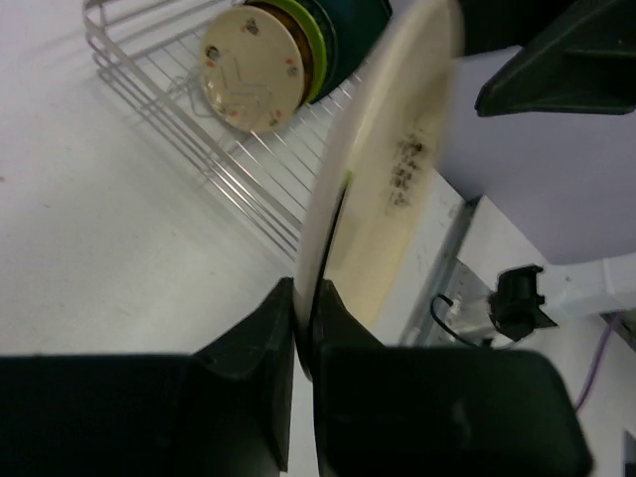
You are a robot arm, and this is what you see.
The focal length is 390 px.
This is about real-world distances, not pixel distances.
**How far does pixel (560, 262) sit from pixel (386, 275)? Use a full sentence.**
A straight line from pixel (386, 275) to pixel (560, 262) would be 75.2 cm long.

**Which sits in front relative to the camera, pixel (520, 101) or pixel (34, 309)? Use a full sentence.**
Of pixel (520, 101) and pixel (34, 309), the lower depth value goes to pixel (520, 101).

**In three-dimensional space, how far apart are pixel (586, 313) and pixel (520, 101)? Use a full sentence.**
The real-world distance between pixel (586, 313) and pixel (520, 101) is approximately 41.9 cm.

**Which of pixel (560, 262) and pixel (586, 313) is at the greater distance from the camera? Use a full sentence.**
Comparing how far pixel (560, 262) and pixel (586, 313) are from the camera, the farther is pixel (560, 262).

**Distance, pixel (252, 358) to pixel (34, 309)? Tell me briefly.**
The distance of pixel (252, 358) from pixel (34, 309) is about 38.5 cm.

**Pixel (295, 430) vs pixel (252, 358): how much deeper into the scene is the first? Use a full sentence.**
Subtracting the depth of pixel (252, 358) from that of pixel (295, 430) gives 37.5 cm.

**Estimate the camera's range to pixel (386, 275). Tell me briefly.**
Pixel (386, 275) sits 22.0 cm from the camera.

